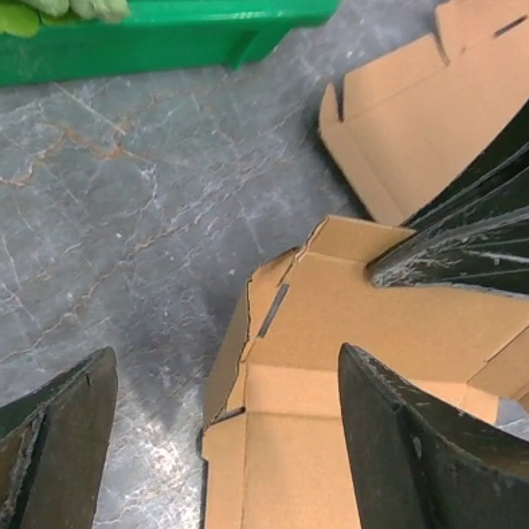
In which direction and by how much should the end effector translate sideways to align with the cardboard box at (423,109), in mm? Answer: 141 mm right.
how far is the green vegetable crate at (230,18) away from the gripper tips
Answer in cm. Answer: The green vegetable crate at (230,18) is 17.9 cm away.
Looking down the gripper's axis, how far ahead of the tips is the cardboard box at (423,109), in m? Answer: Close to 0.264 m.
